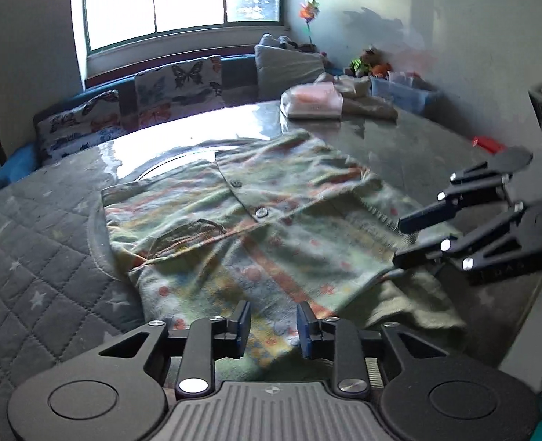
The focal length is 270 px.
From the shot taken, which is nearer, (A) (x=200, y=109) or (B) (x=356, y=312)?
(B) (x=356, y=312)

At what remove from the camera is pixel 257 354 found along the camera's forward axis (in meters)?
0.15

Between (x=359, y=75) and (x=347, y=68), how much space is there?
0.15 meters

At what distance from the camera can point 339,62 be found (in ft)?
6.90

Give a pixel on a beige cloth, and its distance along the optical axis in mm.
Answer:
(367, 104), 602 mm

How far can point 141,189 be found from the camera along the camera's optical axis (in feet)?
1.12

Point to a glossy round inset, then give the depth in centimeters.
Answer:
(184, 156), 42.2 centimeters

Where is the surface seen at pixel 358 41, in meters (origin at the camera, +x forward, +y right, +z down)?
(1.824, 0.711, -1.494)

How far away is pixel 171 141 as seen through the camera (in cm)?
48.1

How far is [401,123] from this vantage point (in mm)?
569

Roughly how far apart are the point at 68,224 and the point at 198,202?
0.19 metres

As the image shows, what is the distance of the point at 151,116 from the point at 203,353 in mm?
1839

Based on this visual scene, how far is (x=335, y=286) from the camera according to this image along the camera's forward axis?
7.49 inches

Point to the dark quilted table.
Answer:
[33,247]

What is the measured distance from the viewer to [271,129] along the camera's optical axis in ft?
1.63

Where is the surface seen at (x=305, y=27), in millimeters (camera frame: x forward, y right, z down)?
(2240, 341, -1960)

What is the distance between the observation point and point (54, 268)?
22.6 centimetres

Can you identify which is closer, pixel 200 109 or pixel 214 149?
pixel 214 149

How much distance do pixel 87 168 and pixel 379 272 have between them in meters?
0.51

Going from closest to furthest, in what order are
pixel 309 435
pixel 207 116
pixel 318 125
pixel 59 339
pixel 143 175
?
pixel 309 435, pixel 59 339, pixel 143 175, pixel 318 125, pixel 207 116

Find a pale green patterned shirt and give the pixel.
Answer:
[265,218]

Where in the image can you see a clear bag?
[312,102]
